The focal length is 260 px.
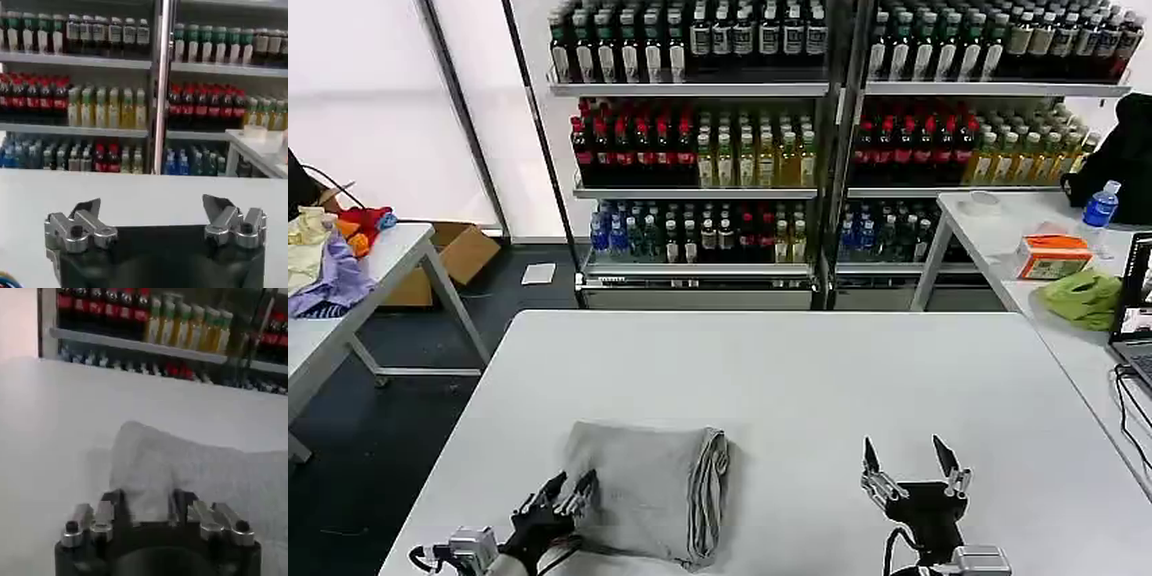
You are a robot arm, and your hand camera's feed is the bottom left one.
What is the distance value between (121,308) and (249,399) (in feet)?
2.88

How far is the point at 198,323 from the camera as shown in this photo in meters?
1.27

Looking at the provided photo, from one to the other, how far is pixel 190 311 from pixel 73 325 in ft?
1.86

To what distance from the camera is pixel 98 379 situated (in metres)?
0.51

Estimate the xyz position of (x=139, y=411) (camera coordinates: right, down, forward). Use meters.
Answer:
(-0.007, -0.034, 0.423)

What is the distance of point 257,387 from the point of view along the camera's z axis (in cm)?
152.5

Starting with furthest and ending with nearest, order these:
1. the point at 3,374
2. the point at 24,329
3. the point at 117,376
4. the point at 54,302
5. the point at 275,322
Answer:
the point at 24,329 → the point at 275,322 → the point at 54,302 → the point at 117,376 → the point at 3,374

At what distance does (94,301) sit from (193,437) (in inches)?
41.33

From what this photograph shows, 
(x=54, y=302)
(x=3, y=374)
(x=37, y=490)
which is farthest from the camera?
(x=54, y=302)

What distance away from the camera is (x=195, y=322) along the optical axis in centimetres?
127.4

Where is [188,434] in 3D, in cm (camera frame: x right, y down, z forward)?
(6.5, 0.4, 38.3)

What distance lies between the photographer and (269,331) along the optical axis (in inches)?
52.87

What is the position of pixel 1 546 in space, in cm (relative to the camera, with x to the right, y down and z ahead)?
(-10.2, 8.3, 18.0)

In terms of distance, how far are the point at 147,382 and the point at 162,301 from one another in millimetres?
934

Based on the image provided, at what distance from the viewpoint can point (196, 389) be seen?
1.881 feet

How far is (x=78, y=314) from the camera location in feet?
3.96

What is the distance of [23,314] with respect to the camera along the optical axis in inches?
67.40

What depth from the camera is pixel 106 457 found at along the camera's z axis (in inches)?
11.74

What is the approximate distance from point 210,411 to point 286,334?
1.16 meters

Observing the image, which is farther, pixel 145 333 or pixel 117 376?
pixel 145 333

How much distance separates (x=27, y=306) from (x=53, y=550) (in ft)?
6.23

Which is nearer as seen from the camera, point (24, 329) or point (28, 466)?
point (28, 466)

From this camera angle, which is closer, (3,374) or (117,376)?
(3,374)
